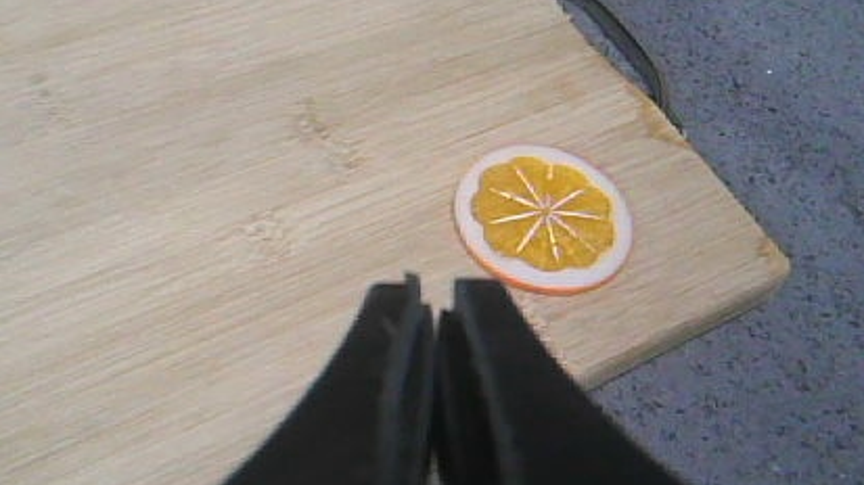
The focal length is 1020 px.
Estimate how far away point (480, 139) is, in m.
0.353
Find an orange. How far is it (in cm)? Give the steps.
Location: (542, 218)
Opposite edges: (457, 219), (630, 219)
Span in pixels = 630 - 457 = 173 px
Real span ~ 5.7 cm
Distance from the camera = focal length * real span / span in pixels = 1020 * 5.7 / 173 = 33.6 cm
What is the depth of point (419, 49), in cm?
37.7
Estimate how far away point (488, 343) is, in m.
0.103
